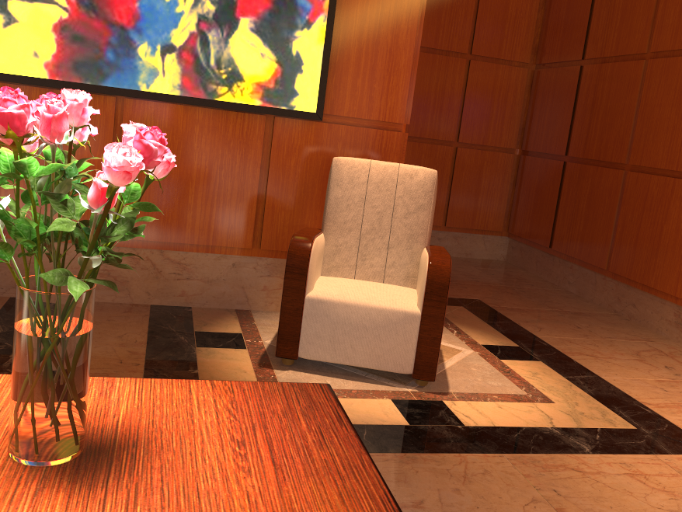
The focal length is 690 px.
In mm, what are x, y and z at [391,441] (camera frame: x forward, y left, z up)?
(2572, -184, -684)

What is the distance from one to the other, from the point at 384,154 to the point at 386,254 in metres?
0.78

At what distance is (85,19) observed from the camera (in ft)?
11.1

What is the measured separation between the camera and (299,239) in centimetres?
314

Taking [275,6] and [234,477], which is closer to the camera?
[234,477]

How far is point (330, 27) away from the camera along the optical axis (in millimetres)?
3667

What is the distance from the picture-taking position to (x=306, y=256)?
309cm

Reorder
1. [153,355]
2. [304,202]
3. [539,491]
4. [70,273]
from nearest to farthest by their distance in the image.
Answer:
[70,273] < [539,491] < [153,355] < [304,202]

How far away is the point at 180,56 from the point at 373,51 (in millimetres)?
1062

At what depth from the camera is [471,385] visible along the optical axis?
10.7ft

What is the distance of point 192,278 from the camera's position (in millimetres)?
3890

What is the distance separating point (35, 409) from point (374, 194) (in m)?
2.51

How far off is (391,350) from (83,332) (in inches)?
84.0

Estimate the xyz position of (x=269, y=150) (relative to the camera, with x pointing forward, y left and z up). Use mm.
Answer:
(3823, 402, 591)

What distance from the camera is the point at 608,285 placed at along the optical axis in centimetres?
525

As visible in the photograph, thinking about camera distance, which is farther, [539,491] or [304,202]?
[304,202]

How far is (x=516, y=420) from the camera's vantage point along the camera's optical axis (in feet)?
9.57

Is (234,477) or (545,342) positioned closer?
(234,477)

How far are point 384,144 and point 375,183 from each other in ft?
1.94

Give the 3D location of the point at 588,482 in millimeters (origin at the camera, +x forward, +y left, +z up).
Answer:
(2459, -866, -793)

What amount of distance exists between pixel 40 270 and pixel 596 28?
540 centimetres

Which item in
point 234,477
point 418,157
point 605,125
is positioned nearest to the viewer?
point 234,477

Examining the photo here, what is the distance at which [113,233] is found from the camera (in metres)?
1.03
